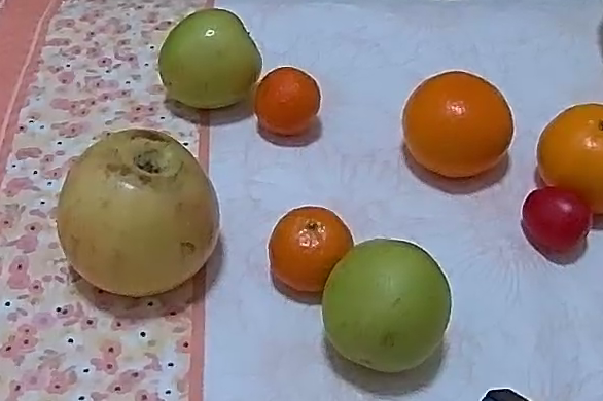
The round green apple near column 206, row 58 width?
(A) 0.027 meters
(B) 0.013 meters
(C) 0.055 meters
C

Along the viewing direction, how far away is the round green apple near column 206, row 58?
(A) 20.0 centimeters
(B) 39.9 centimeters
B

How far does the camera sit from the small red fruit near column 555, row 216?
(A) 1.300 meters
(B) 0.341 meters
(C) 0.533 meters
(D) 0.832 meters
B

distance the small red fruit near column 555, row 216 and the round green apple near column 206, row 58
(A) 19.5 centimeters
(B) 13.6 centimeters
A

